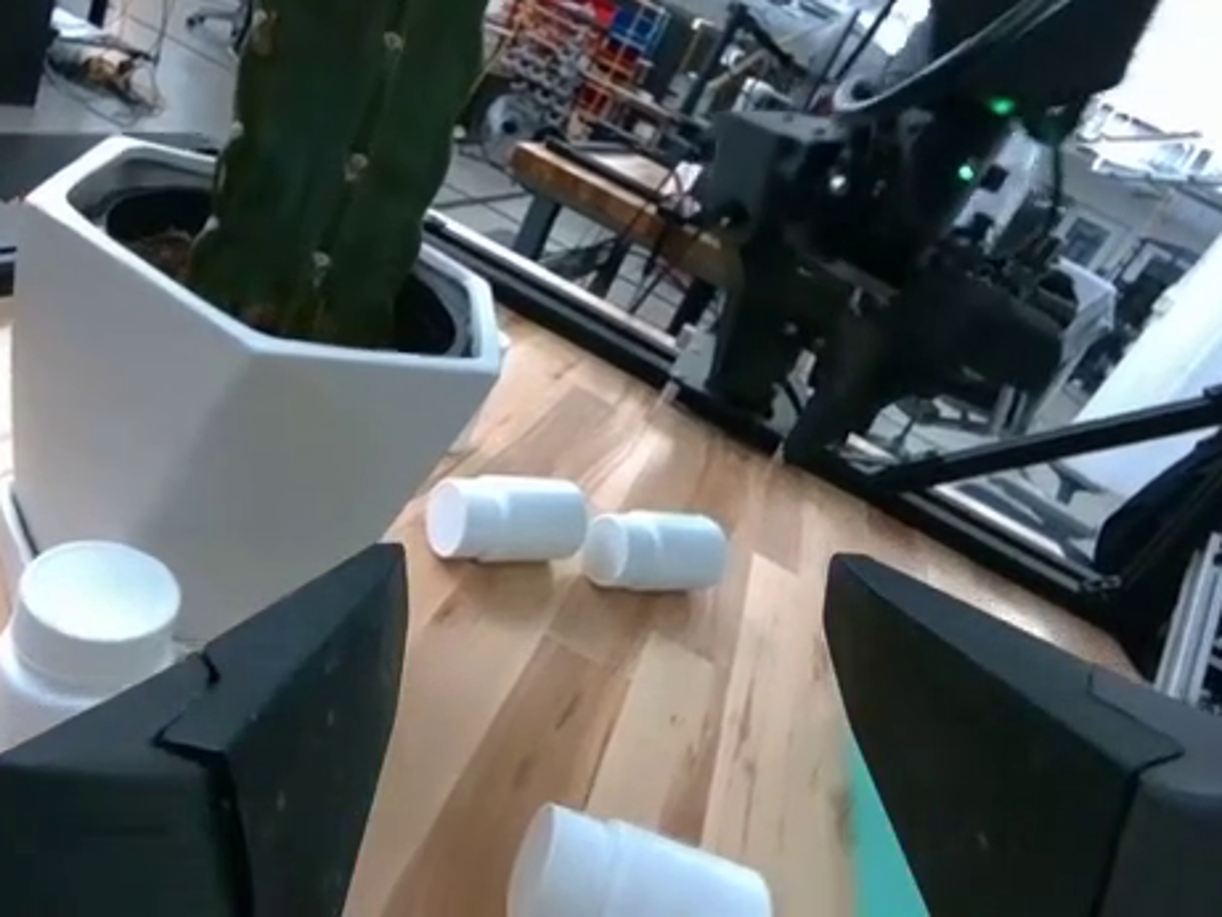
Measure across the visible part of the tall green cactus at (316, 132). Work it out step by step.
Actual size ≈ 5.8 cm
Opposite edges: (237, 114), (446, 162)
Size in pixels = √((446 − 237)² + (162 − 114)²) = 214 px
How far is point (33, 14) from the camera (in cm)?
305.4
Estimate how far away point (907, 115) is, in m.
0.33
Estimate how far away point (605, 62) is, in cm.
399.8
